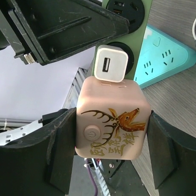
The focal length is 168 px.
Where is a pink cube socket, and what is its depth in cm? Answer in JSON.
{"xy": [112, 115], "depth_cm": 12.1}
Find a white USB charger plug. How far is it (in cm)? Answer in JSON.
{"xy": [112, 65], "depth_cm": 14.0}
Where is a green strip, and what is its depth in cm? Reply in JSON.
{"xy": [130, 17], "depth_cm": 15.4}
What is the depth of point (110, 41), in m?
0.163
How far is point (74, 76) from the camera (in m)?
0.665
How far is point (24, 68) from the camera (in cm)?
56.2
